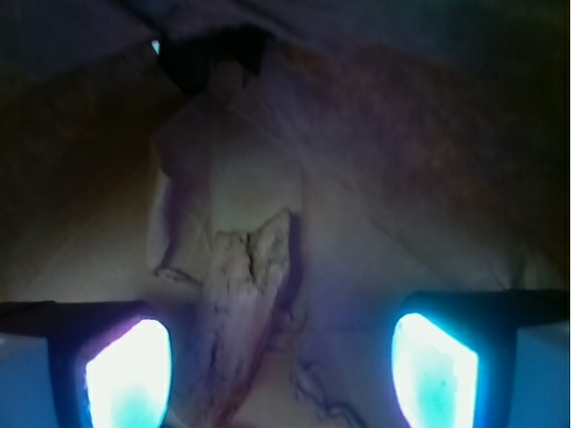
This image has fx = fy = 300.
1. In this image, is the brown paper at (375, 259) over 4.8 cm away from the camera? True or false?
True.
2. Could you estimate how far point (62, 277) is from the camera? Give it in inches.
3.7 in or so.
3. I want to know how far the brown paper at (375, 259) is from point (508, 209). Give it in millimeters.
approx 42 mm
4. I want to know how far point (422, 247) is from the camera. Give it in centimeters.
I'd say 9.0 cm.
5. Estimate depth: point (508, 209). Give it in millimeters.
The camera is 83 mm from point (508, 209).
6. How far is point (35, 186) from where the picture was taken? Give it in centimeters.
Maybe 9.3 cm.
